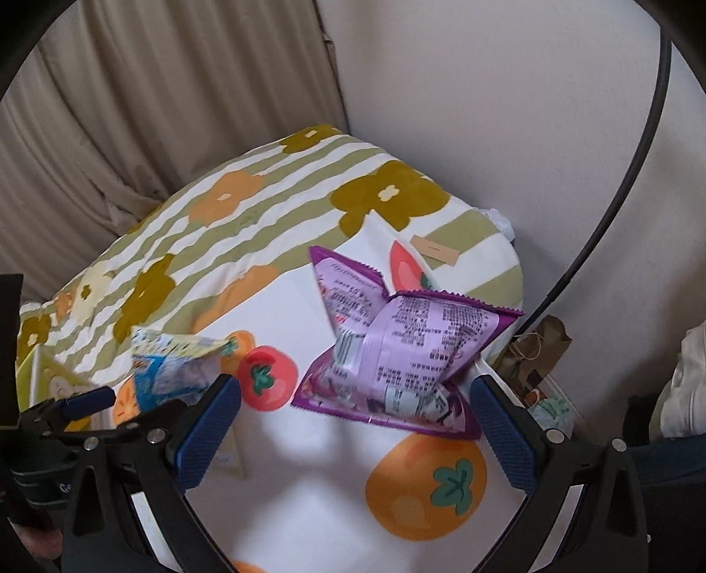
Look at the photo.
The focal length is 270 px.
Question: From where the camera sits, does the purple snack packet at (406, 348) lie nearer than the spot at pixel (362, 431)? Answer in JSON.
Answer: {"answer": true}

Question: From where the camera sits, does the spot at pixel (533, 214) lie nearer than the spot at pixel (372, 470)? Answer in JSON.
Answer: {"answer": false}

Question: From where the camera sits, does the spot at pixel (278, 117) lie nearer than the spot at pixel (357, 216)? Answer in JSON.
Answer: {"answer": false}

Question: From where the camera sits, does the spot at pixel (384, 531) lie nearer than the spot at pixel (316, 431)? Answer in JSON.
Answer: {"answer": true}

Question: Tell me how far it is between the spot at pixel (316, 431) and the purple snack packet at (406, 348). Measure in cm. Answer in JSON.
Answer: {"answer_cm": 11.3}

